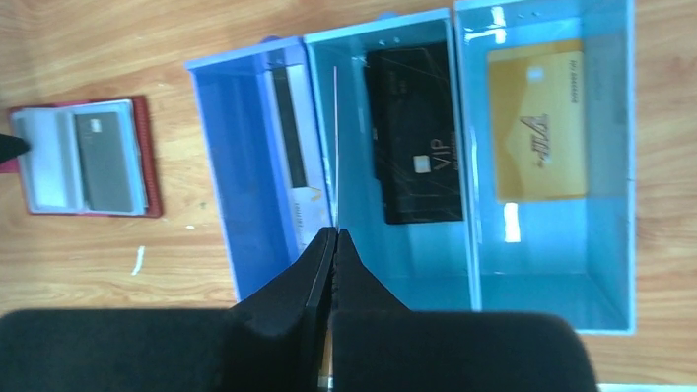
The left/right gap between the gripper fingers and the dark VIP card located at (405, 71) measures 4.0 cm to the right.
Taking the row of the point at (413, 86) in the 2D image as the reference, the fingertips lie below it.
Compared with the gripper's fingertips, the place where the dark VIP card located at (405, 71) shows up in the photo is higher.
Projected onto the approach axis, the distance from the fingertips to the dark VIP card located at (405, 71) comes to 14.5 cm.
